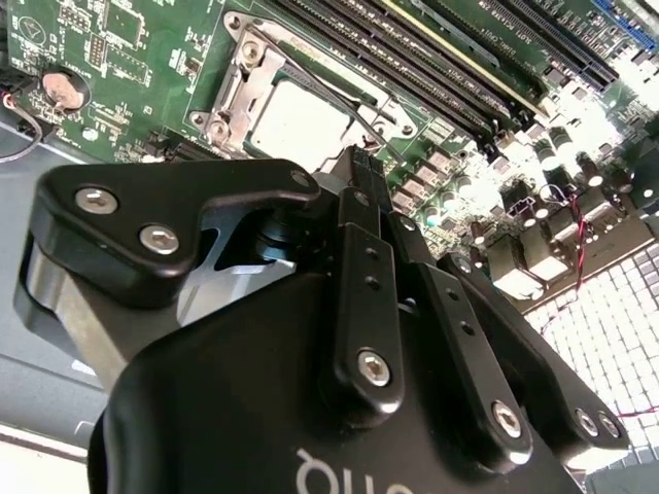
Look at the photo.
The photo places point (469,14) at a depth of 17cm.
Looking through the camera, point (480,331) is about 9cm away.
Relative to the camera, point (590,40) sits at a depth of 17cm.
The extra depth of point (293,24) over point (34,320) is 9cm.
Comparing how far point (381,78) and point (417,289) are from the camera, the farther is point (381,78).
